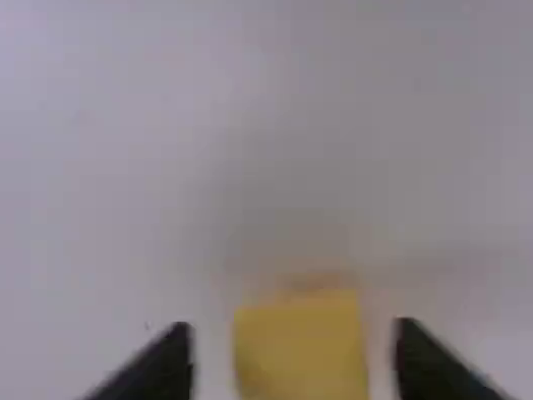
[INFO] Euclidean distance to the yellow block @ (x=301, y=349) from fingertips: 0.2 inches.
